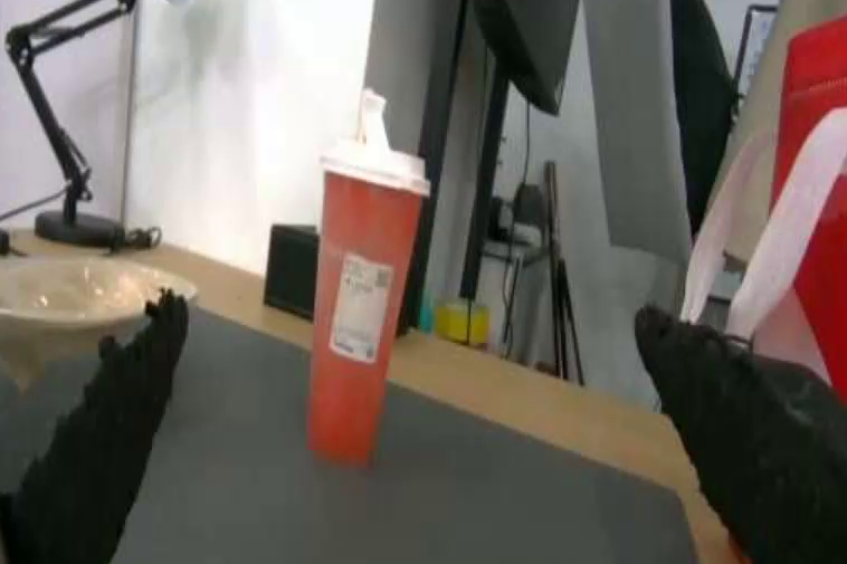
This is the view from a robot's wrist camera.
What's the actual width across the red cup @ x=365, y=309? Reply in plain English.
A gripper closing on the red cup @ x=365, y=309 needs an opening of about 6.7 cm.

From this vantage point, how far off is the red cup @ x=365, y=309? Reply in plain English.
The distance between the lens and the red cup @ x=365, y=309 is 41.0 cm.

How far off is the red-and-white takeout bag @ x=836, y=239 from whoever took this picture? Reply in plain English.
The camera is separated from the red-and-white takeout bag @ x=836, y=239 by 25.7 cm.

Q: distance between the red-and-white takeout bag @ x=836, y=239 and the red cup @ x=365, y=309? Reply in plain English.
The estimated distance from the red cup @ x=365, y=309 to the red-and-white takeout bag @ x=836, y=239 is 27.4 cm.

